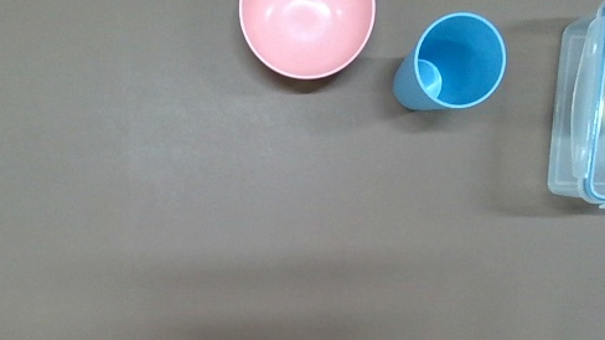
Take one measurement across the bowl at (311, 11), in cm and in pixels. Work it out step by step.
Real span ≈ 13.3 cm
Endpoints: (239, 11), (375, 11)
Span in the image = 375 - 239 = 136 px
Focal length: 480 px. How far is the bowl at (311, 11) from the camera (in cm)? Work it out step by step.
Depth = focal length * real span / span in the image = 480 * 13.3 / 136 = 46.9 cm
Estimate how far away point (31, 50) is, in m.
0.522
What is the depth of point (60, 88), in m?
0.528
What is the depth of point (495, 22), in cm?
52.3
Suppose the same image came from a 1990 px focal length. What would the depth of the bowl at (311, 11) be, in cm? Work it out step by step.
Depth = focal length * real span / span in the image = 1990 * 13.3 / 136 = 194.6 cm
